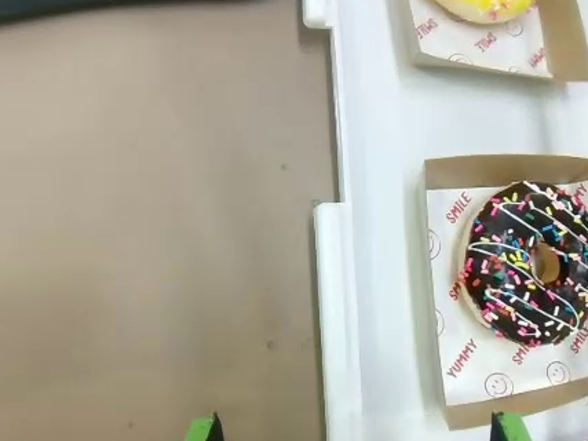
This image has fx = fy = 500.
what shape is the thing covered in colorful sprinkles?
it's a round ring with a hole in the middle.

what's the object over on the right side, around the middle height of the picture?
it's a chocolate donut with sprinkles and white icing lines, sitting in a small box.

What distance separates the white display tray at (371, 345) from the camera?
The camera is 24.2 cm from the white display tray at (371, 345).

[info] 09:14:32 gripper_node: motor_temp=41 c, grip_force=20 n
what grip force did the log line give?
20 n

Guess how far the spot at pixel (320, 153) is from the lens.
Depth: 24.5 cm.

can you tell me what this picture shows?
it's a view from above of decorated donuts in open paper-lined boxes on a white surface, next to a big plain brownish area, with two green tips at the bottom edge.

